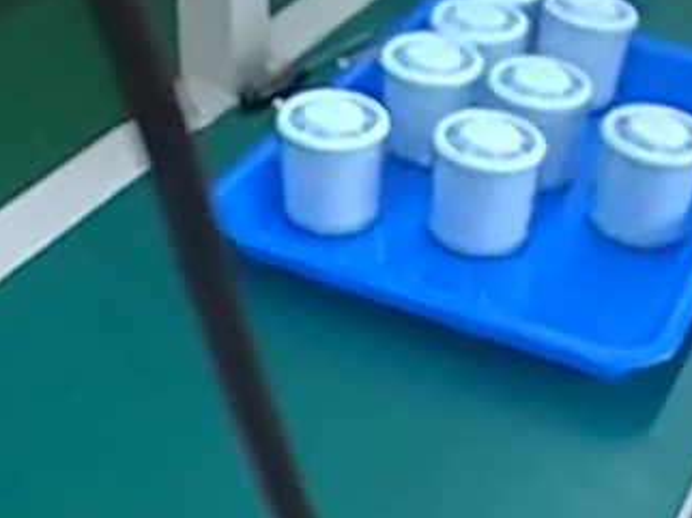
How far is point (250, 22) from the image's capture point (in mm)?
805

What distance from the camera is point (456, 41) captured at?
2.540ft

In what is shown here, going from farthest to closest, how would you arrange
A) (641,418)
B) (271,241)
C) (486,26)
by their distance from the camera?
(486,26)
(271,241)
(641,418)

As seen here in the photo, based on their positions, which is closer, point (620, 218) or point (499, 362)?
point (499, 362)

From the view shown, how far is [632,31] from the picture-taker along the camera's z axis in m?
0.84

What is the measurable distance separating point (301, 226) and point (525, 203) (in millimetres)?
119

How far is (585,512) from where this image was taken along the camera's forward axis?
0.55 m

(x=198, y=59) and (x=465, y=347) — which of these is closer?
(x=465, y=347)

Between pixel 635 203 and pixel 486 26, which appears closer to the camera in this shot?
pixel 635 203

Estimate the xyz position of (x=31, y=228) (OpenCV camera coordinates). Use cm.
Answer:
(-19.2, -1.8, 81.6)

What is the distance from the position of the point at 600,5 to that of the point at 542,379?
287 mm

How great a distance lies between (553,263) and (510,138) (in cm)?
7.3

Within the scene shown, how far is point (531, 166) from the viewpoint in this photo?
2.250 ft

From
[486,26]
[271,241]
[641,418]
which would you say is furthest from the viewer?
[486,26]

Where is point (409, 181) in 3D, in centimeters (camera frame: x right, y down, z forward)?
(3.6, -4.3, 74.6)

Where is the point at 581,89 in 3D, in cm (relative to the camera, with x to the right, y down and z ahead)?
(13.0, -9.4, 73.5)

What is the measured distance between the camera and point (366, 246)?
0.74 meters

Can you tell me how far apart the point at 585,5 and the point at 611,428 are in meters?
0.32

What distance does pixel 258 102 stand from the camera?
810mm

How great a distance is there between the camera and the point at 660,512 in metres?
0.56

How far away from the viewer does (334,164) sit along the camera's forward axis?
676mm

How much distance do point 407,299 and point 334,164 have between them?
7.9 cm

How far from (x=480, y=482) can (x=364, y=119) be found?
215 mm
